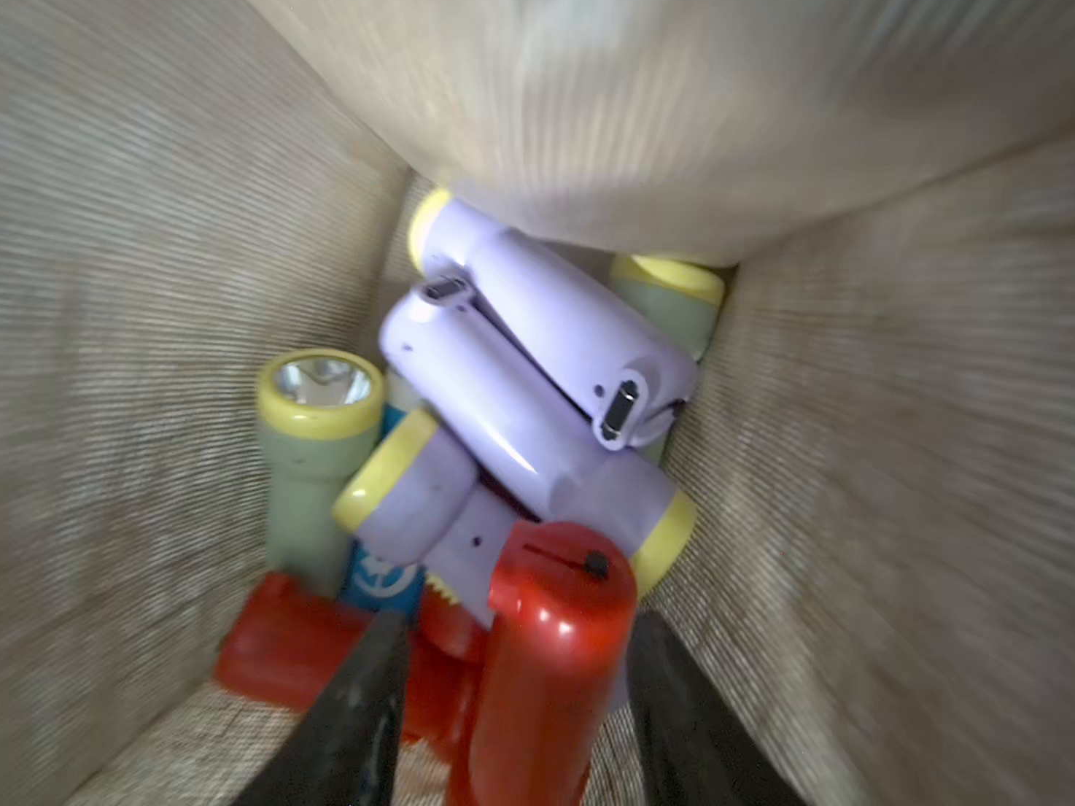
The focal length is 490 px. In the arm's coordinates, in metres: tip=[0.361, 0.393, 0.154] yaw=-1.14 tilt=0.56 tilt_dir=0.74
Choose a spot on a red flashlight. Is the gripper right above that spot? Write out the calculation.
Red flashlight: pixel (558, 658)
Where the gripper would land: (545, 599)
Error right in the picture ≈ 0.003 m
Error up in the picture ≈ -0.012 m
Picture right, in the arm's axes = (cos(yaw), sin(yaw)) = (cos(-1.14), sin(-1.14)) = (0.418, -0.909)
Picture up, in the arm's axes = (-sin(yaw), cos(yaw)) = (0.909, 0.418)
Move = error right · picture right + error up · picture up = 0.003 · (0.418, -0.909) + (-0.012) · (0.909, 0.418) = (-0.010, -0.008) m
Goal = tip + move = (0.361, 0.393) + (-0.010, -0.008) = (0.351, 0.385) m
Length of the move = √((-0.010)² + (-0.008)²) = 0.013 m
Lined up (within 0.02 m)? 0.013 < 0.02, so yes
